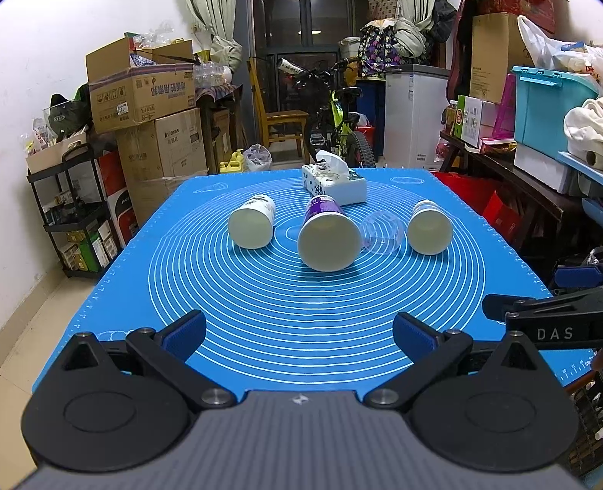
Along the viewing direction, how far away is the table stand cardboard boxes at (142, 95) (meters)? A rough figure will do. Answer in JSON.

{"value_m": 0.84}

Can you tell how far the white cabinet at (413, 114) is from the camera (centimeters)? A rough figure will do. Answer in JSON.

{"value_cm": 141}

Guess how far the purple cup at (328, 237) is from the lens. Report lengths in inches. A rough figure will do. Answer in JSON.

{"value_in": 14}

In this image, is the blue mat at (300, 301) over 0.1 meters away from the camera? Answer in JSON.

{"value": true}

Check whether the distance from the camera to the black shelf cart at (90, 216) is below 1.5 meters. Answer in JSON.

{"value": true}

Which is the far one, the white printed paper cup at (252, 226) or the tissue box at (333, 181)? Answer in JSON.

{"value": "tissue box"}

